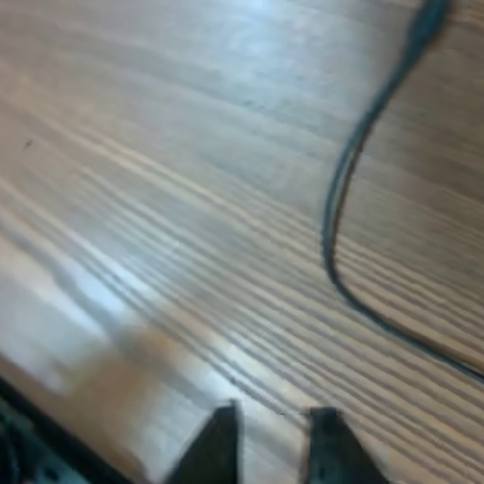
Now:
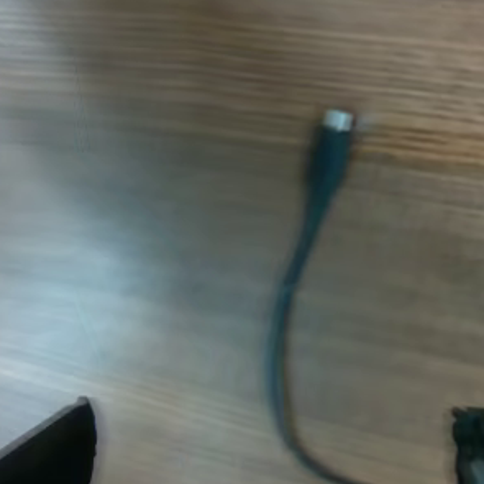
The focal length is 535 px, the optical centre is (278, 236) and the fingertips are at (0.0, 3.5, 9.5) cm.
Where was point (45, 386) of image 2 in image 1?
[151, 177]
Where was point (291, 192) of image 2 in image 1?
[396, 43]
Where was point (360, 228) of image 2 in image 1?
[437, 77]
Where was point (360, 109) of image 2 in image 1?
out of view
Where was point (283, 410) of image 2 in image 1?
[329, 225]
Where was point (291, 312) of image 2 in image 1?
[367, 138]
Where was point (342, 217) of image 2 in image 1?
[426, 66]
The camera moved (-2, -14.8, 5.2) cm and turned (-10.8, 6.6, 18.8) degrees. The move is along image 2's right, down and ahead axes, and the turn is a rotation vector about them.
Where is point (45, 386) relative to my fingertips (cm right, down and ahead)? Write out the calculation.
Same point in image 1: (151, 177)
Lens distortion: small
Corrected for the turn = (151, 177) rotated by (10.8, -6.6, -18.8) degrees = (49, 128)
Shift in y = 128 - 386 = -258 px
Pixels from centre = 128 - 236 = -108 px
Depth = (focal length * move down - pixels from centre * move ahead) / shift = (535 * (-14.8) - (-108) * 5.2) / (-258) = (-7918 - (-561.6)) / (-258) = -7356.4 / (-258) = 28.5 cm
Right of the camera: about -12.6 cm
Down from the camera: about 8.1 cm
Offset = (right, down, depth) - fingertips = (-12.6, 8.1, 28.5) - (0.0, 3.5, 9.5) = (-12.6, 4.6, 19.0) cm
Between the fingers? no
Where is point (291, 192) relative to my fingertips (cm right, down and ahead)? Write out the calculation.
Same point in image 1: (396, 43)
Lens distortion: small
Corrected for the turn = (396, 43) rotated by (10.8, -6.6, -18.8) degrees = (251, -97)
Shift in y = -97 - 192 = -289 px
Pixels from centre = -97 - 236 = -333 px
Depth = (focal length * move down - pixels from centre * move ahead) / shift = (535 * (-14.8) - (-333) * 5.2) / (-289) = (-7918 - (-1731.6)) / (-289) = -6186.4 / (-289) = 21.4 cm
Right of the camera = (x - centre x) * depth / focal length = (291 - 278) * 21.4 / 535 = 0.5 cm
Down from the camera = (y - centre y) * depth / focal length = (192 - 236) * 21.4 / 535 = -1.8 cm
Offset = (right, down, depth) - fingertips = (0.5, -1.8, 21.4) - (0.0, 3.5, 9.5) = (0.5, -5.3, 11.9) cm
Between the fingers? no
